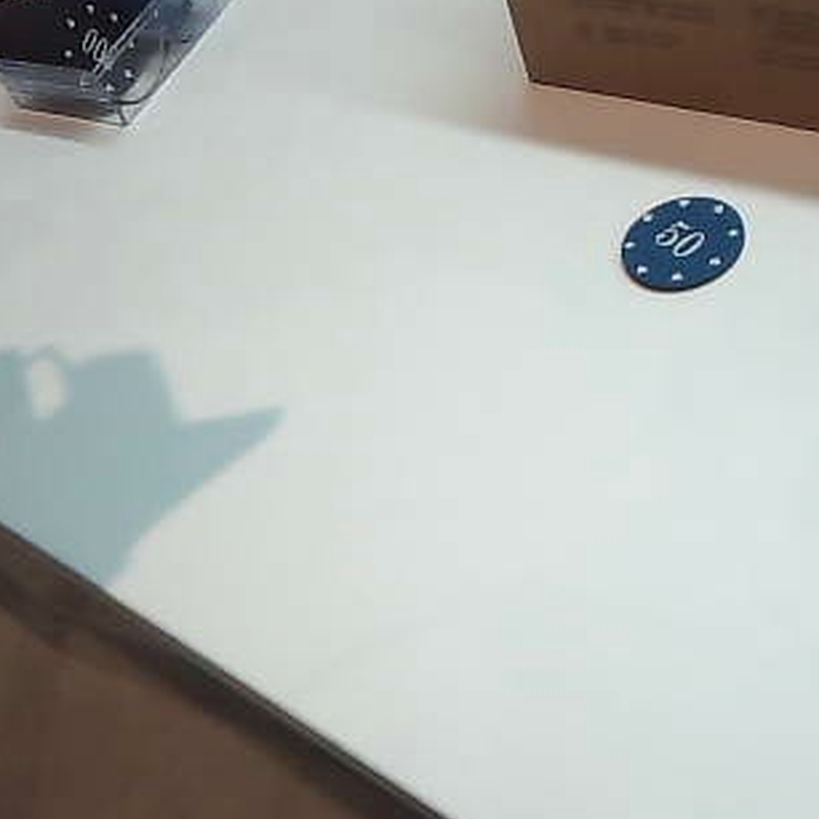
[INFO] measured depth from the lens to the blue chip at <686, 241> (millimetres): 384
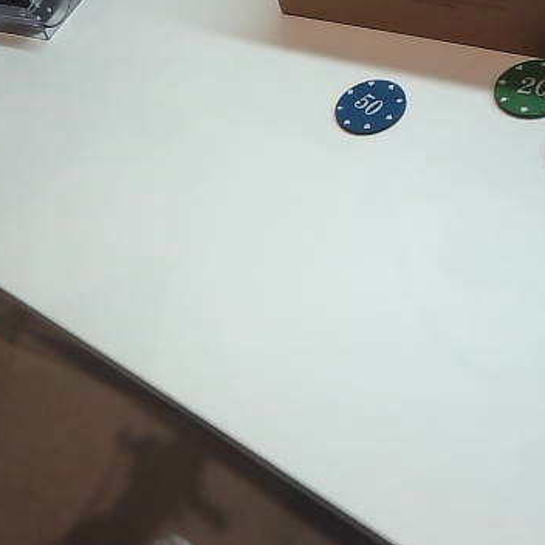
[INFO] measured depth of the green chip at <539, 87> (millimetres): 357
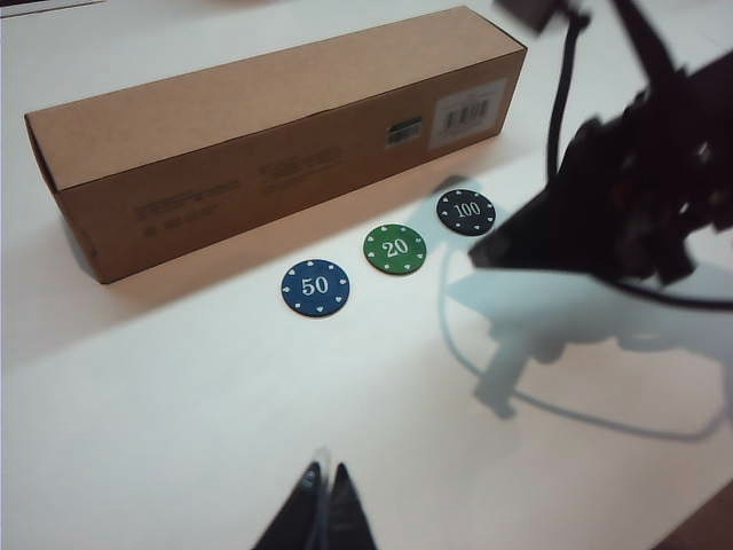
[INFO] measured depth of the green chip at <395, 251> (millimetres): 313
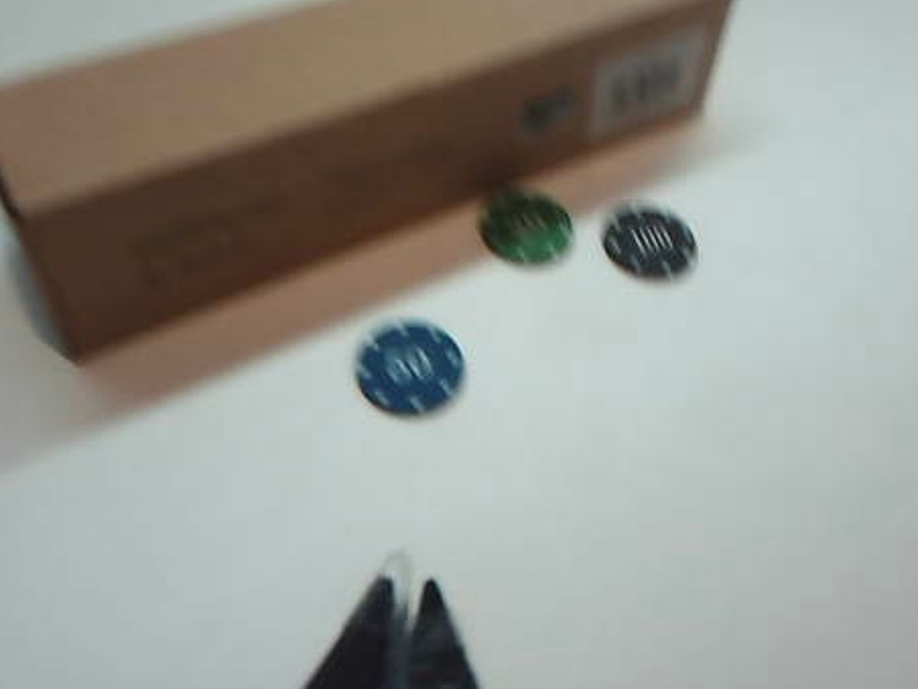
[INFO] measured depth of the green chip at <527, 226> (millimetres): 374
